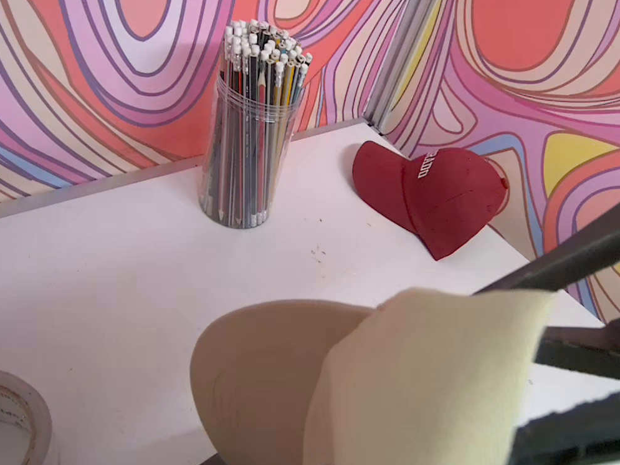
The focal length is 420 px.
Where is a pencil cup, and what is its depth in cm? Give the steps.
Location: (255, 126)
Endpoints: (208, 148), (280, 167)
Size in the image = √((280 − 208)² + (167 − 148)²) = 74 px
True size ≈ 7.6 cm
Distance = focal length × true size / size in the image = 420 × 7.6 / 74 = 43.1 cm
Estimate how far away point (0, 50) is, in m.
0.351
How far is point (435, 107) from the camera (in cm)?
75.7
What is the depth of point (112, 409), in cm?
31.9
